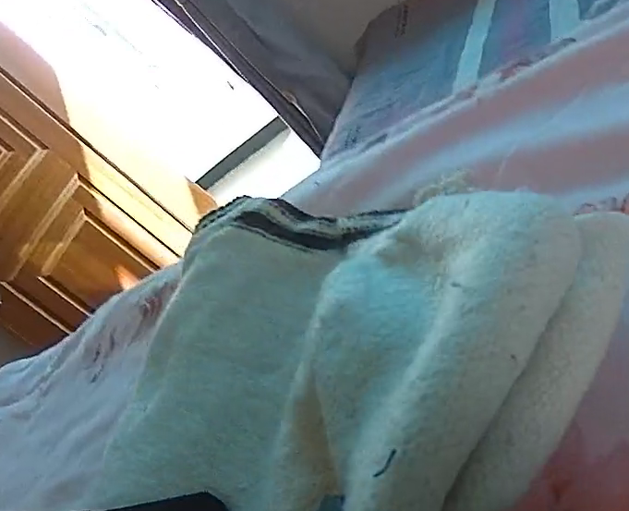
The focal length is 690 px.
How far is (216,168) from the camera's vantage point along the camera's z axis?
3143 mm

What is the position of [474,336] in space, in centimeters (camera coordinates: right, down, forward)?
(3.0, 1.5, 12.5)

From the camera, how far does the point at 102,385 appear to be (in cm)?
59.9

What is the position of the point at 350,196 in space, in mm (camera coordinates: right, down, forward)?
(21, -35, 411)

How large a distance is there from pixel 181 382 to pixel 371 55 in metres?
1.601

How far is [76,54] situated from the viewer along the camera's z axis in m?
2.753

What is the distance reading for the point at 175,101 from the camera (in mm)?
3095

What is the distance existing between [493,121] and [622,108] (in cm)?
8.4

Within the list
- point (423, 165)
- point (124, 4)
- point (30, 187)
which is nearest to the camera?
point (423, 165)

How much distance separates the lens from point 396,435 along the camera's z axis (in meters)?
0.120

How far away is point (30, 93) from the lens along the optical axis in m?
2.472

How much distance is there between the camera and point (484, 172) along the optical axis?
323 millimetres

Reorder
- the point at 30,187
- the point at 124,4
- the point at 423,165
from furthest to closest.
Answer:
the point at 124,4, the point at 30,187, the point at 423,165

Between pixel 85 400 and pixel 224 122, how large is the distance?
270.3cm

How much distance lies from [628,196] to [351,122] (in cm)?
124.3

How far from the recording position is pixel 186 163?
3.060 metres

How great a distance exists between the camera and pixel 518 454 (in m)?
0.118

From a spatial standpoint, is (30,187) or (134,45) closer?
(30,187)

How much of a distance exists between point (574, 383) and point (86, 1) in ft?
10.543

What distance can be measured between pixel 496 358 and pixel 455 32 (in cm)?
138.6

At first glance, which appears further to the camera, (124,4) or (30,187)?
(124,4)

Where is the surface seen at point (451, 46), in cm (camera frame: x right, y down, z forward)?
(26.5, -43.1, 134.1)
